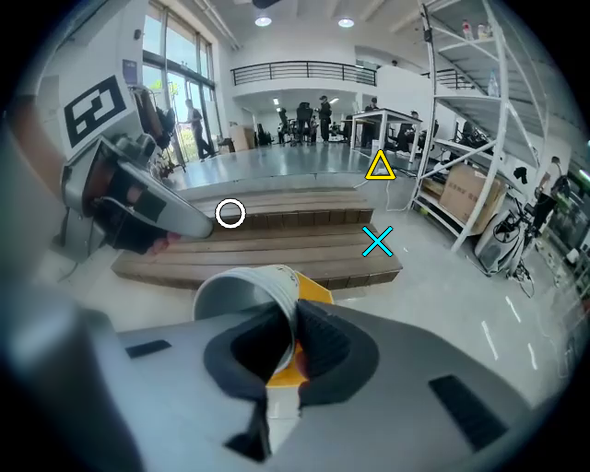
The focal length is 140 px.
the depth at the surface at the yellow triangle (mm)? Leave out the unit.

1313

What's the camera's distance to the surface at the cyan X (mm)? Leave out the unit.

639

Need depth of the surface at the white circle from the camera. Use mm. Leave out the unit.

741

